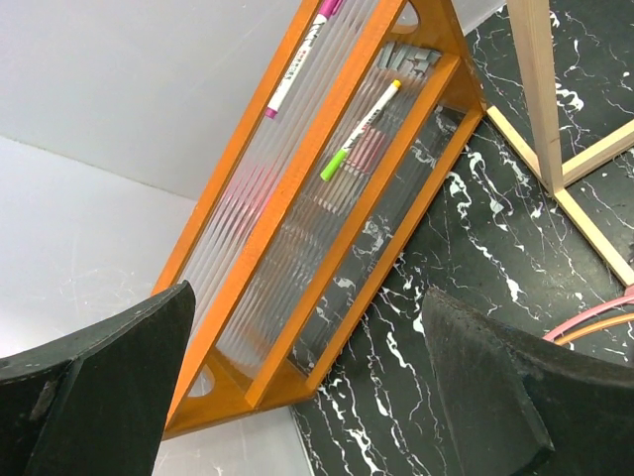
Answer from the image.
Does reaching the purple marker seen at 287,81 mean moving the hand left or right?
left

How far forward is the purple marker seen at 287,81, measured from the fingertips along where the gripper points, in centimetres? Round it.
25

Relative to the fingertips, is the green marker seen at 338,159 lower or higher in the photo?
higher

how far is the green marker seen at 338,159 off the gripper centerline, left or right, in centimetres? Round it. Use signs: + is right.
3

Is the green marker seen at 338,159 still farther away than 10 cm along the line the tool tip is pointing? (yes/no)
yes

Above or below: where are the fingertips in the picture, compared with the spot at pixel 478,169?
below

